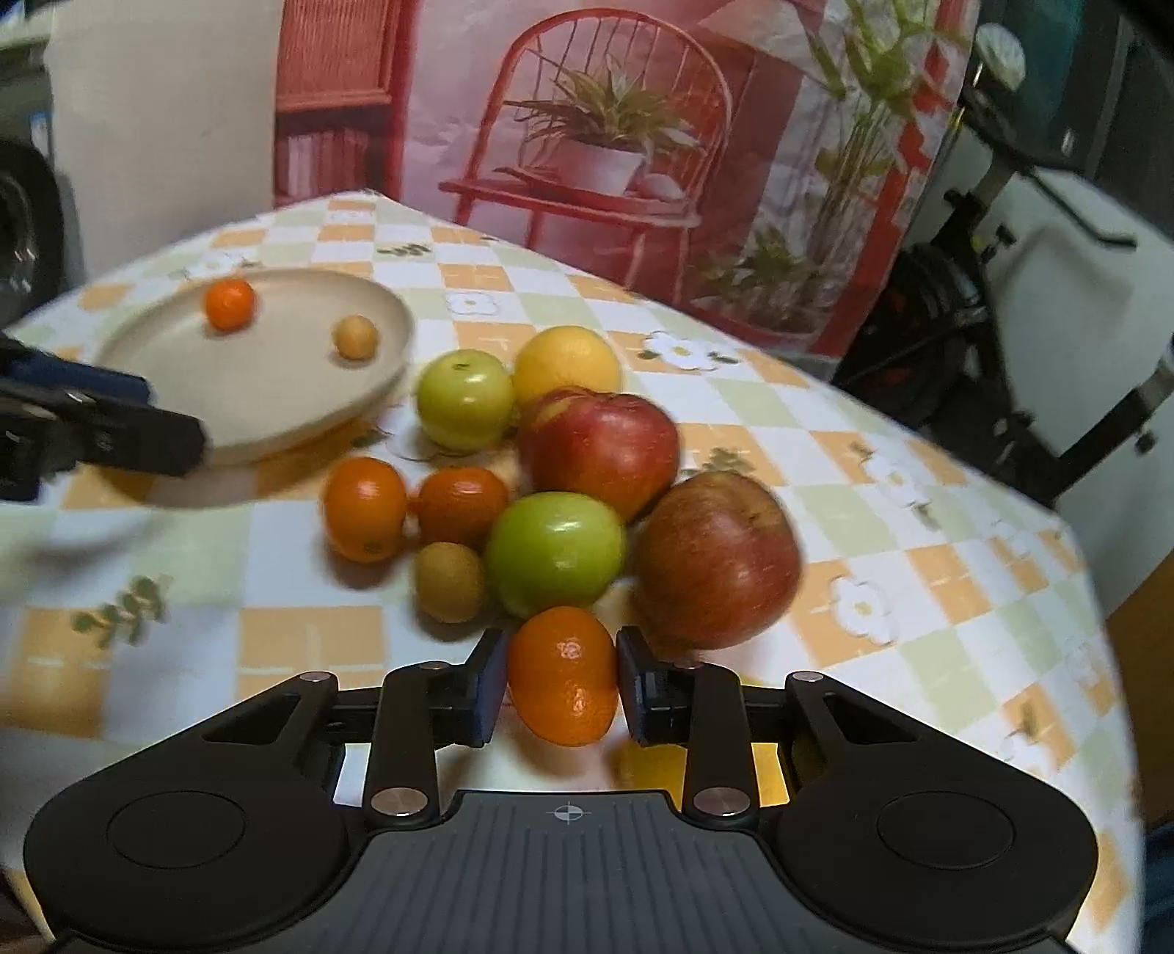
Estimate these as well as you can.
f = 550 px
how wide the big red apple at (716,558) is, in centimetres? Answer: 6.4cm
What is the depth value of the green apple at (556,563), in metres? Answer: 0.176m
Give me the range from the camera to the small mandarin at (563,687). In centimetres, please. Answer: 12.9cm
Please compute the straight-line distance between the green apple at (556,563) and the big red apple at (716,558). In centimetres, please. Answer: 5.1cm
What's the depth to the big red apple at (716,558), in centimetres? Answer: 17.0cm
